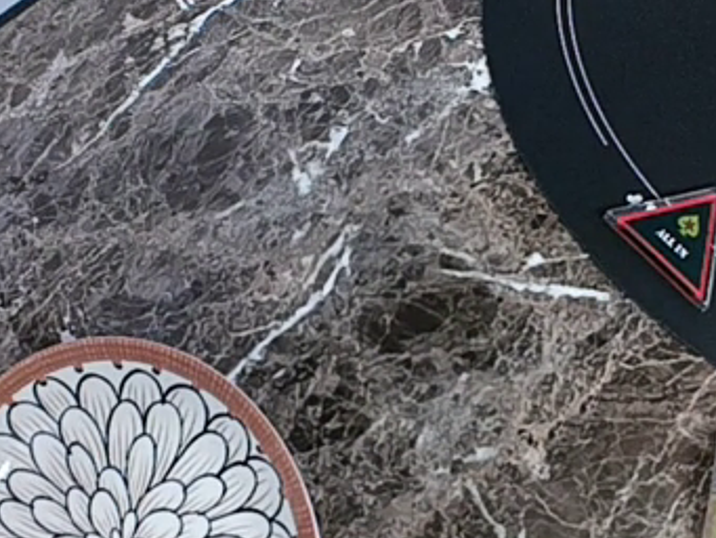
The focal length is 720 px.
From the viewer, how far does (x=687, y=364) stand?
0.326 m

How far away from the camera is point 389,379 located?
1.117 ft

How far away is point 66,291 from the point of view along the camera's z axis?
0.374m

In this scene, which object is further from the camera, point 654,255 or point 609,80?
point 609,80

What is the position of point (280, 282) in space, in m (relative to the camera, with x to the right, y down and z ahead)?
(-0.039, 0.007, 0.362)

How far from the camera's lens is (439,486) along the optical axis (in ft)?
1.055

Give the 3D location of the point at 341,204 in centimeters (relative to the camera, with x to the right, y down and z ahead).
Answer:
(-0.9, -3.3, 37.3)

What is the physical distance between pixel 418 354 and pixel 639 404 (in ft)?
0.360

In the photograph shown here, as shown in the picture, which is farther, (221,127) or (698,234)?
(221,127)

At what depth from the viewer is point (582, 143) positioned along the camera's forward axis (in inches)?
14.46

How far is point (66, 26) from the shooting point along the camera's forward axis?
0.435m

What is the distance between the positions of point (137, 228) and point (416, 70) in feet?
0.580

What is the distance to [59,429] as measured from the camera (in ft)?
1.096

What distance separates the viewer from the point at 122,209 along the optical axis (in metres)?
0.386

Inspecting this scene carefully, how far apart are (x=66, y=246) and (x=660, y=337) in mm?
320

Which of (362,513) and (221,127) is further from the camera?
(221,127)

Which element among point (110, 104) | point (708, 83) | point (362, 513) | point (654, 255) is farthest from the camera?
point (110, 104)

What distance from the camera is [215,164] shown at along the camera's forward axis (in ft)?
1.273

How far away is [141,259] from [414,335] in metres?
0.151

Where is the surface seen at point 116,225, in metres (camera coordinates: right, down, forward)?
(-0.133, -0.024, 0.383)

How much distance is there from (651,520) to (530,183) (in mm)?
180

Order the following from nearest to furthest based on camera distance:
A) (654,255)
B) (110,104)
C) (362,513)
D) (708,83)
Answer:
(362,513) < (654,255) < (708,83) < (110,104)

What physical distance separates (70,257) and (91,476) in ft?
0.397
